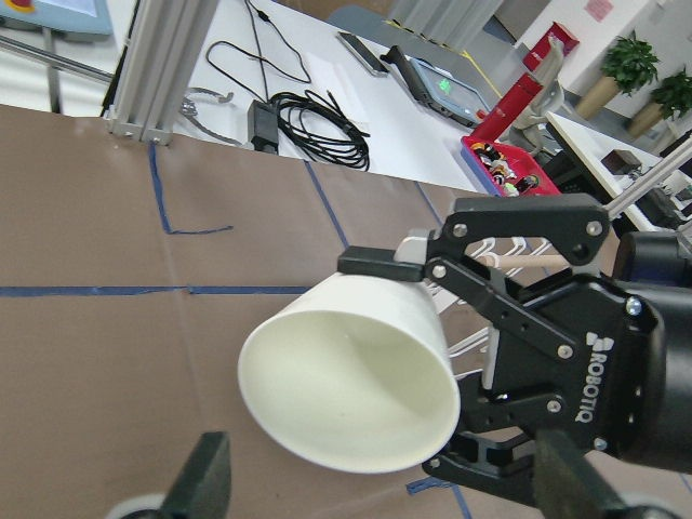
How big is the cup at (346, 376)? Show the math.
Actual size ≈ 9.9 cm
Endpoints: (245, 402), (447, 352)
Apparent size = √((447 - 245)² + (402 - 352)²) = 208 px
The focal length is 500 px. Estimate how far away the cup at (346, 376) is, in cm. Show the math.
Distance = focal length · actual size / apparent size = 500 · 9.9 / 208 = 23.8 cm
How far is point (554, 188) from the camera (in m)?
1.21
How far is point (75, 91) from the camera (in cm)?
56.4
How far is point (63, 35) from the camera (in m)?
0.69
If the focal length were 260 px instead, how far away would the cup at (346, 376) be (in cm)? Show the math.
Distance = focal length · actual size / apparent size = 260 · 9.9 / 208 = 12.4 cm
